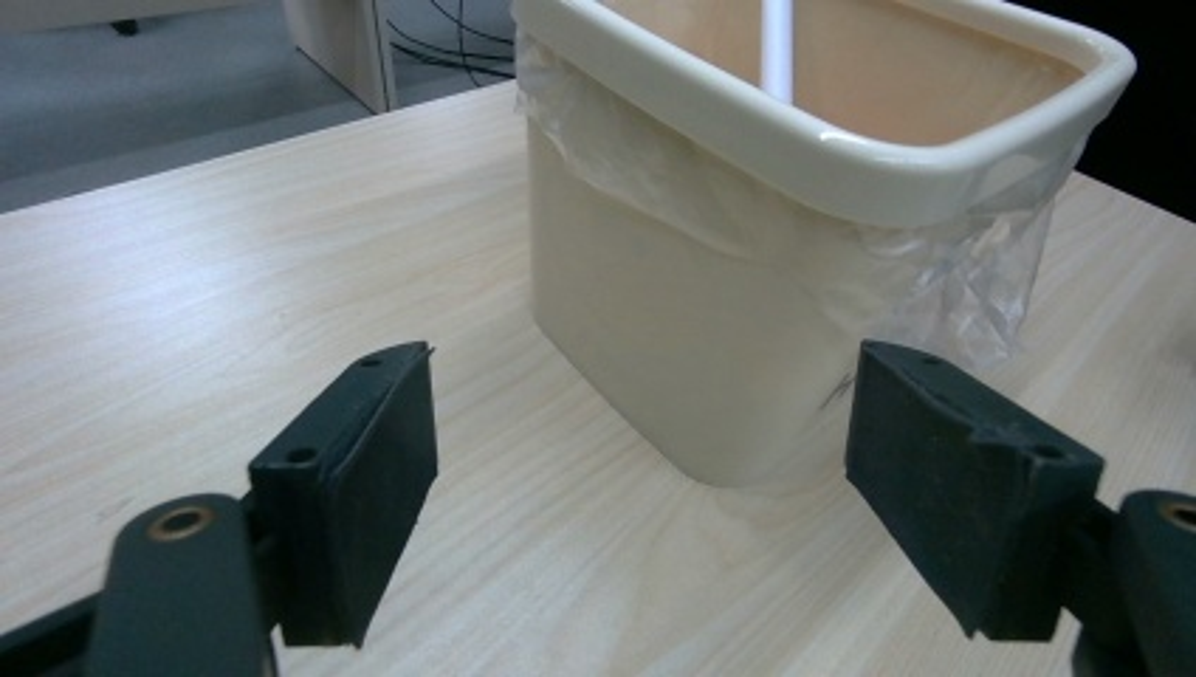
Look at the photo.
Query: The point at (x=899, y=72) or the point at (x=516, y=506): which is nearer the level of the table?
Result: The point at (x=516, y=506).
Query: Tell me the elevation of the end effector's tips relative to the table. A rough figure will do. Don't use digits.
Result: One hundred twenty-four millimetres.
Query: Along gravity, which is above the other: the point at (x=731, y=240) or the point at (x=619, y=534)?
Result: The point at (x=731, y=240).
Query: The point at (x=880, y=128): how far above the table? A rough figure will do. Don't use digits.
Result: Ninety-three millimetres.
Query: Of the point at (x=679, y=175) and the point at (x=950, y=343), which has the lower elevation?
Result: The point at (x=950, y=343).
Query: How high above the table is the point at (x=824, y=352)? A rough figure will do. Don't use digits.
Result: Eighty-five millimetres.
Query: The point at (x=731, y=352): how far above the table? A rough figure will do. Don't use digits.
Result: Seventy-three millimetres.
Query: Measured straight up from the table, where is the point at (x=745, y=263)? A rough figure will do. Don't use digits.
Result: One hundred eight millimetres.
